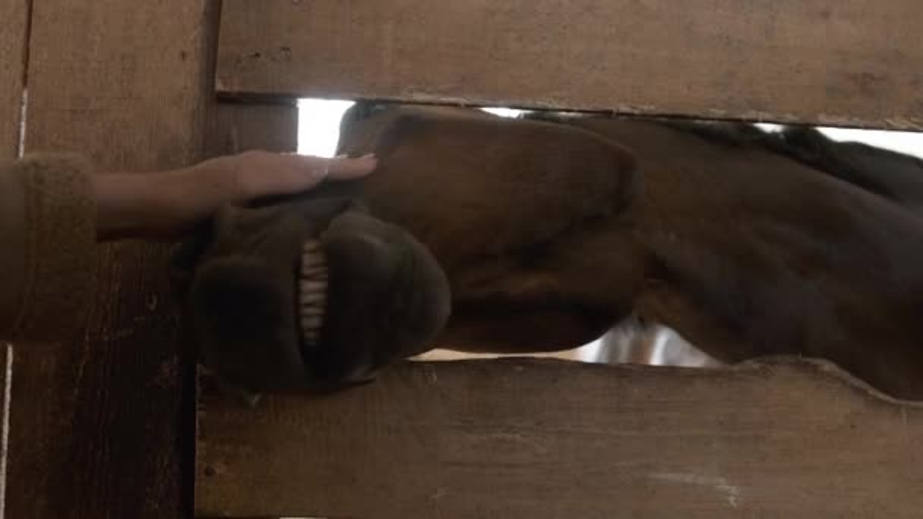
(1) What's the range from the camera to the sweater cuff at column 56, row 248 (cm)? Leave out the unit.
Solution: 146.7
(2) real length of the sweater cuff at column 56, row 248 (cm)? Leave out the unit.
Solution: 16.0
